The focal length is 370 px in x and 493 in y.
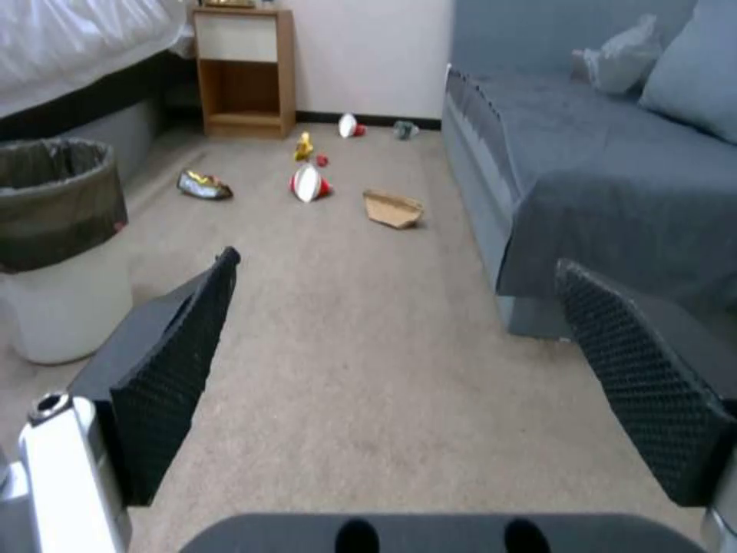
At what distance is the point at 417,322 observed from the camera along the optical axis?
0.803 metres

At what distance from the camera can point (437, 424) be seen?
23.77 inches

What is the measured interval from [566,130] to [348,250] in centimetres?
56.4

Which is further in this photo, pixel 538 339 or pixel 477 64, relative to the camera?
pixel 477 64

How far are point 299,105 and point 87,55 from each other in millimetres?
1070

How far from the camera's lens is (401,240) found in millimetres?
1085

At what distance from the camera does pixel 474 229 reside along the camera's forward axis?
3.580 ft

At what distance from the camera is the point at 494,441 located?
580mm

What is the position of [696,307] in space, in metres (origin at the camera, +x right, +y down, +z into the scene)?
(0.597, 0.044, 0.673)

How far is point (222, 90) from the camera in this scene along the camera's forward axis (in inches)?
74.27

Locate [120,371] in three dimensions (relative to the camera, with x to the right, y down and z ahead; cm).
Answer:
(-4.8, 1.4, 7.2)

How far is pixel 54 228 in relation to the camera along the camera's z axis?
59.1 centimetres

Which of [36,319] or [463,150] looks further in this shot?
[463,150]

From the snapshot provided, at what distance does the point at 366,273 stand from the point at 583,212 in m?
0.496

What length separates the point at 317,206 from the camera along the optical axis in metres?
1.245

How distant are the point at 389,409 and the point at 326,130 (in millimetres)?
1535

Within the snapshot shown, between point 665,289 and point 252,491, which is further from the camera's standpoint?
point 665,289

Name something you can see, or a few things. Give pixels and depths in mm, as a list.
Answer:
- sofa [607, 185]: 619 mm
- trash can [57, 246]: 600 mm
